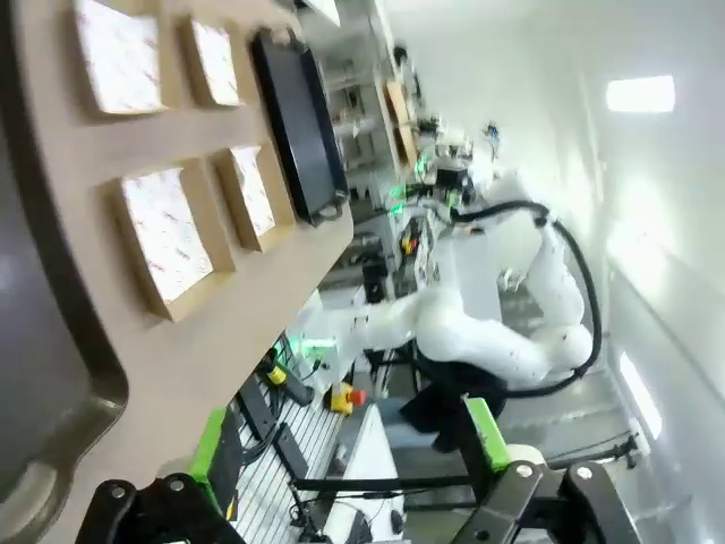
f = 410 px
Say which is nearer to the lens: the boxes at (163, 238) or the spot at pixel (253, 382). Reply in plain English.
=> The boxes at (163, 238) is the nearer one.
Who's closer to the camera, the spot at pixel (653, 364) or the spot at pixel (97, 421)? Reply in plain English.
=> Pretty sure it's the spot at pixel (97, 421).
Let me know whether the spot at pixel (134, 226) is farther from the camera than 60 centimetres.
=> No
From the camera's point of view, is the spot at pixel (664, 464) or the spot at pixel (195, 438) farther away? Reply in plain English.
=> Probably the spot at pixel (664, 464).
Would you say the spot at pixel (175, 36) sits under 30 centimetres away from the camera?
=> No
